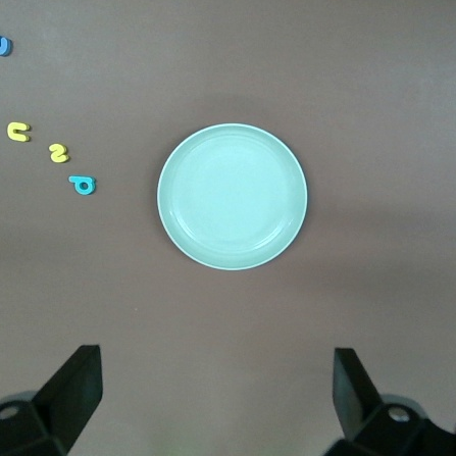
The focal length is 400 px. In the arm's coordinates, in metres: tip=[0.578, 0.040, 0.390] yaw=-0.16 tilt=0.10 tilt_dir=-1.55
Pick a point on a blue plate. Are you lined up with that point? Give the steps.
Blue plate: at (232, 200)
Where the gripper would land: (231, 196)
Error right in the image ≈ 0.000 m
Error up in the image ≈ -0.005 m
Image right, in the arm's axes = (cos(yaw), sin(yaw)) = (cos(-0.16), sin(-0.16)) = (0.987, -0.159)
Image up, in the arm's axes = (-sin(yaw), cos(yaw)) = (0.159, 0.987)
Move = error right * image right + error up * image up = 0.000 * (0.987, -0.159) + (-0.005) * (0.159, 0.987) = (-0.001, -0.005) m
New position = tip + move = (0.578, 0.040) + (-0.001, -0.005) = (0.577, 0.035) m
Distance to move = sqrt((-0.001)^2 + (-0.005)^2) = 0.005 m
Lined up (within 0.02 m)? 0.005 < 0.02, so yes
